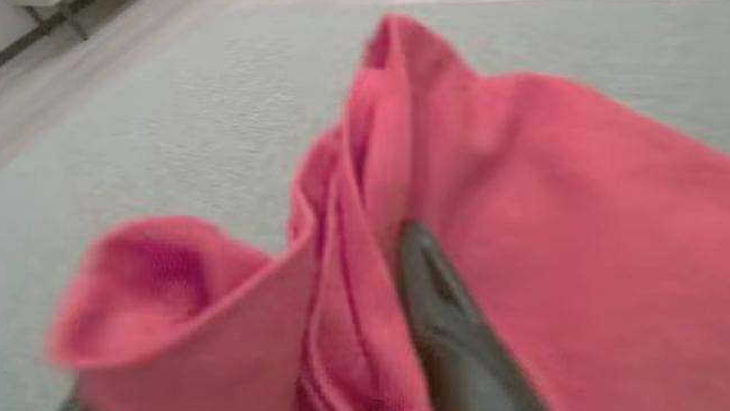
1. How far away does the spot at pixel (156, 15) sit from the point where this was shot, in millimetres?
Around 1646 mm.
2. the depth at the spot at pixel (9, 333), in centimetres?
About 23 cm.
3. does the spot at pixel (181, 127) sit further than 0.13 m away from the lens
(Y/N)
Y
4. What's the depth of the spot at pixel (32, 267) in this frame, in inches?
Depth: 10 in.
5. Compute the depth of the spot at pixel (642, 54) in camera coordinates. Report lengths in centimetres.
I'd say 24 cm.
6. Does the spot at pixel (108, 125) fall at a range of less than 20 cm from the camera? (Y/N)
N
